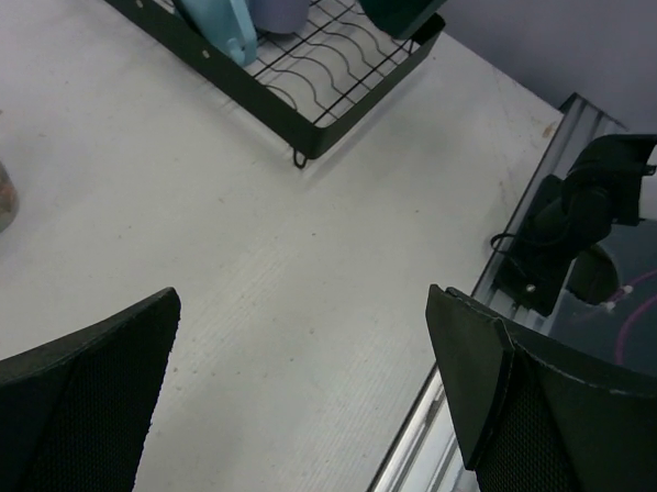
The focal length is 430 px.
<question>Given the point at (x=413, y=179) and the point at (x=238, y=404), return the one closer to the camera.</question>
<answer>That would be the point at (x=238, y=404).</answer>
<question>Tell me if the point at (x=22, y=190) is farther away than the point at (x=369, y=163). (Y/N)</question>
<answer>N</answer>
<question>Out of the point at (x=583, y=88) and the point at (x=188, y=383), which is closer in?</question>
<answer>The point at (x=188, y=383) sits closer.</answer>
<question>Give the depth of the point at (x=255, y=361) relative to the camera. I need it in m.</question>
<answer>Looks like 0.377 metres.</answer>
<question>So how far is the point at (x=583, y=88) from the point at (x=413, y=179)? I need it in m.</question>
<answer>It comes to 0.366 metres.</answer>
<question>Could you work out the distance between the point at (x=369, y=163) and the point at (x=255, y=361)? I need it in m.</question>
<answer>That's roughly 0.264 metres.</answer>
